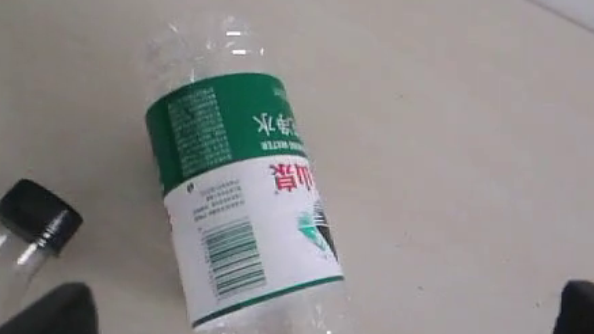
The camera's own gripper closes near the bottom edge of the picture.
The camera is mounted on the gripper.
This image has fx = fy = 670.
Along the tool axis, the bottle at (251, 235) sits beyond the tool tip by 12 cm.
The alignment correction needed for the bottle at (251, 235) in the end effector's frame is 3 cm to the left and 4 cm down.
